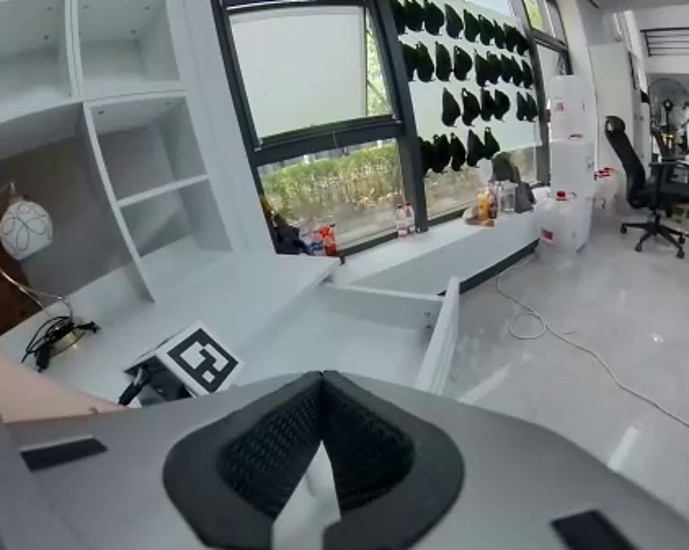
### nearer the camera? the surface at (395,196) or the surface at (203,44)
The surface at (203,44)

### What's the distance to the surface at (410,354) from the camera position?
0.44 metres

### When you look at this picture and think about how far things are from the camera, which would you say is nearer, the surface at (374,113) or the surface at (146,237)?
The surface at (146,237)

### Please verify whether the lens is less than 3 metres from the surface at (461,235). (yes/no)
Yes

